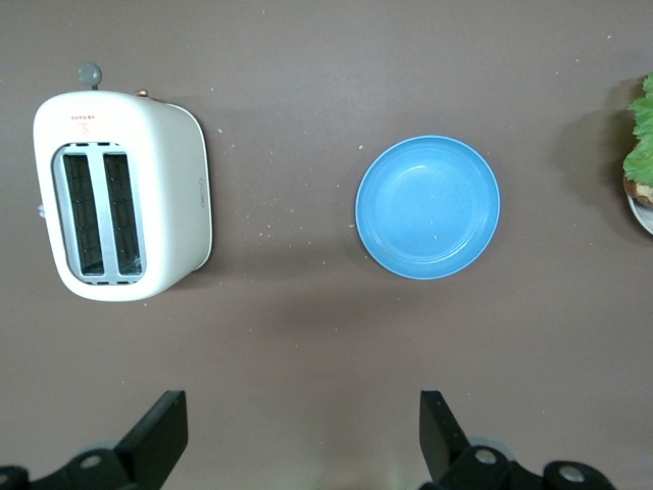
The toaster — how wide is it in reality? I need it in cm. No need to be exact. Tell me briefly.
Measured across, the toaster comes to 19 cm.
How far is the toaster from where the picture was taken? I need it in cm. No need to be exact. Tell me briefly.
The distance between the lens and the toaster is 44 cm.
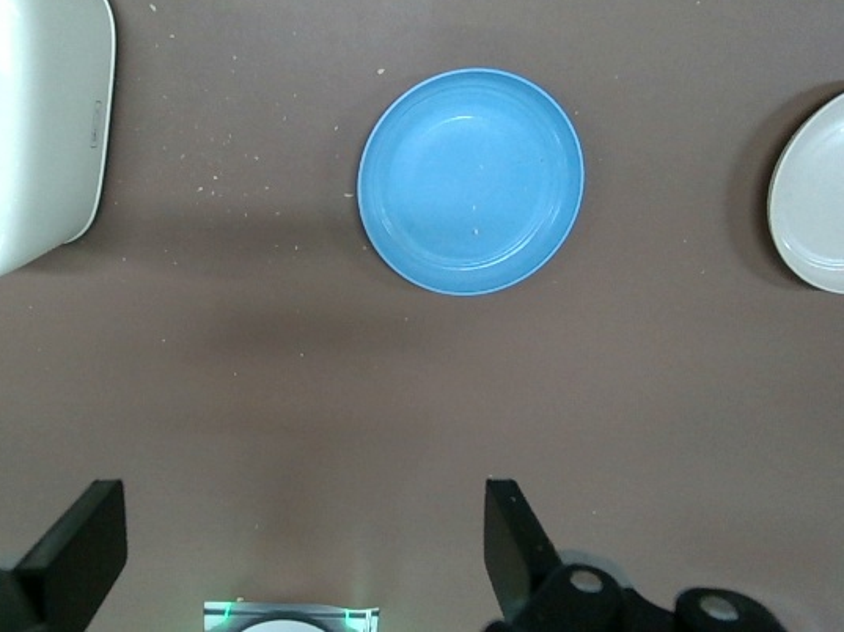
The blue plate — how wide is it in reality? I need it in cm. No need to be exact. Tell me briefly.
Measured across, the blue plate comes to 20 cm.
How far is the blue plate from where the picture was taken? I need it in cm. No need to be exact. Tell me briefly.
The distance between the lens and the blue plate is 54 cm.
